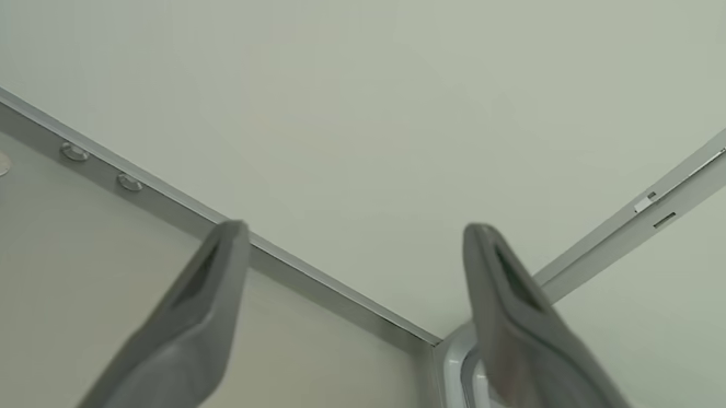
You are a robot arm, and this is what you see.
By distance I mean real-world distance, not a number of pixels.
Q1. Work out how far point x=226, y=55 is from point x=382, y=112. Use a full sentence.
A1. The distance separating point x=226, y=55 and point x=382, y=112 is roughly 198 mm.

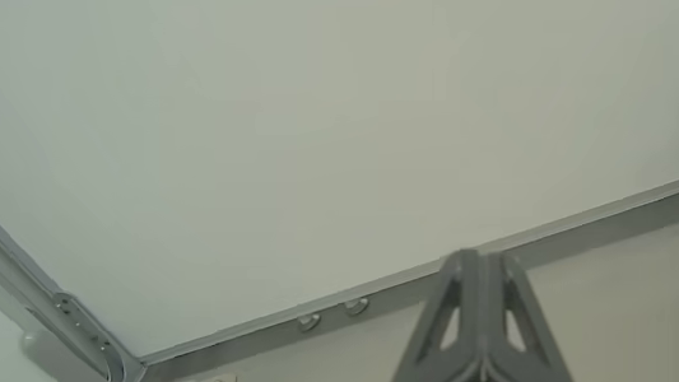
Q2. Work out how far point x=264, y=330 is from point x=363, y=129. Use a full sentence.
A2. The distance separating point x=264, y=330 and point x=363, y=129 is roughly 447 mm.

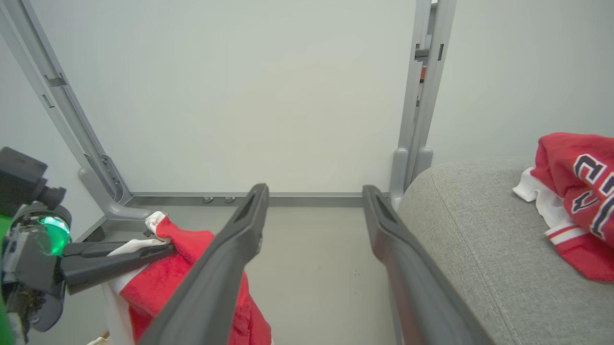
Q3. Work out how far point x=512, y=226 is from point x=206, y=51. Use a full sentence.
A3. The distance separating point x=512, y=226 and point x=206, y=51 is roughly 660 mm.

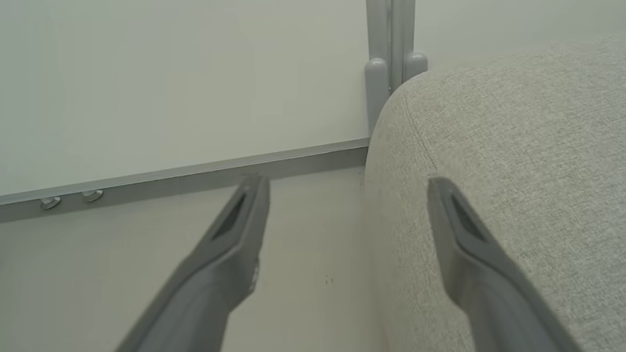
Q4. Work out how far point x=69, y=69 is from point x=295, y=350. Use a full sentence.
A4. The distance separating point x=69, y=69 and point x=295, y=350 is roughly 517 mm.

